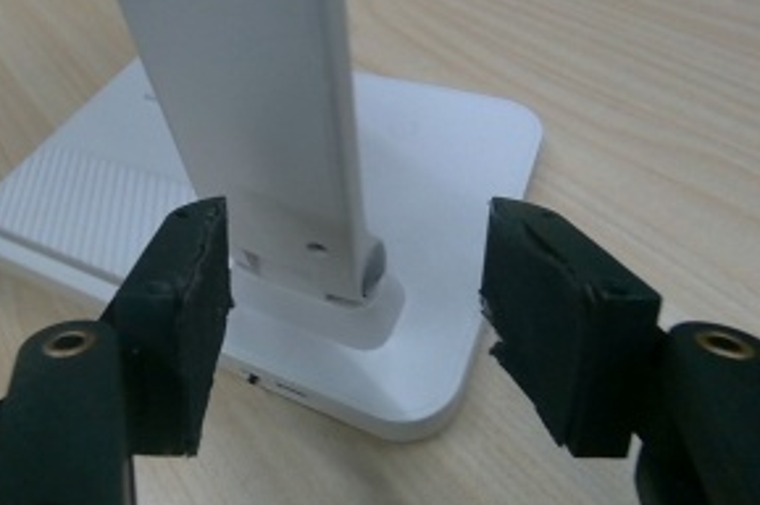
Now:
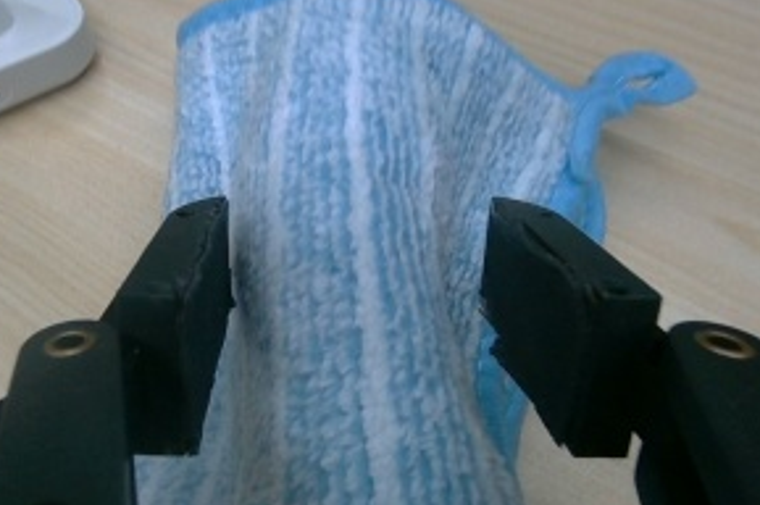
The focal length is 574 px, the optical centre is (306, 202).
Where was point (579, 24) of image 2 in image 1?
out of view
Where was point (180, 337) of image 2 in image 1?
on the gripper
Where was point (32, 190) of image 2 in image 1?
hidden
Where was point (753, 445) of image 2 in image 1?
on the gripper
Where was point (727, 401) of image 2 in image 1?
on the gripper
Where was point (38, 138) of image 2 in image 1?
hidden
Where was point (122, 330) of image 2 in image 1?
on the gripper
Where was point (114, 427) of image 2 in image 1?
on the gripper
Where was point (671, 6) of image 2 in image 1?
out of view
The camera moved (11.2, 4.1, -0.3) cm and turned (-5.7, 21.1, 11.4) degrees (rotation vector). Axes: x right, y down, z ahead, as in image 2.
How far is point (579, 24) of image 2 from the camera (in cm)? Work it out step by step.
Same point in image 1: out of view, so can't triangulate
Estimated depth ≈ 20.6 cm
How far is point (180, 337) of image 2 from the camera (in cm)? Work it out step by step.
Same point in image 1: it moves with the camera, so can't triangulate
Estimated depth ≈ 6.8 cm
